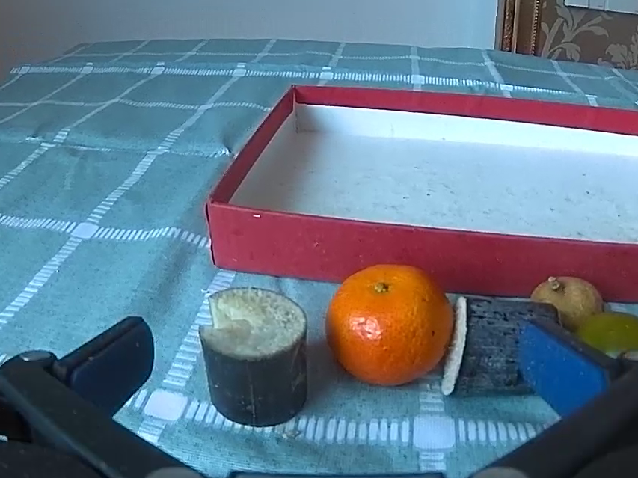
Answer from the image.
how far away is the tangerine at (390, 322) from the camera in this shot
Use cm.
17.6 cm
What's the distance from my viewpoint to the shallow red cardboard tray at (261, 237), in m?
0.236 m
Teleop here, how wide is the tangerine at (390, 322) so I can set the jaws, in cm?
4.3 cm
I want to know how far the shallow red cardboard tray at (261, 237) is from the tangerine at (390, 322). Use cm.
8.1 cm
